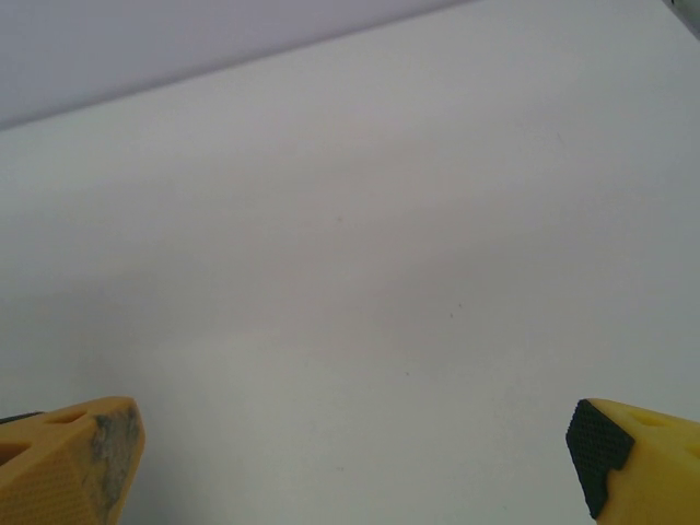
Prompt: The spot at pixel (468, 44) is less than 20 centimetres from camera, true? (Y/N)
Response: N

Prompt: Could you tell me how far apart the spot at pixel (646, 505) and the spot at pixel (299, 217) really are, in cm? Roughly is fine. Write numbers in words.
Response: thirty-four centimetres

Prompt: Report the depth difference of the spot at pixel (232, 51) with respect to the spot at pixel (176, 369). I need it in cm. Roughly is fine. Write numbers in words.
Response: nineteen centimetres

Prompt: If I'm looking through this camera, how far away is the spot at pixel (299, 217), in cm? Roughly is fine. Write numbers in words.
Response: thirty-nine centimetres

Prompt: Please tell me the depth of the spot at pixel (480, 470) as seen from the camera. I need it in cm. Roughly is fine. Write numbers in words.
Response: twenty-six centimetres

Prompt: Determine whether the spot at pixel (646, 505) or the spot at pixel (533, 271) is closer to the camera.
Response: the spot at pixel (646, 505)

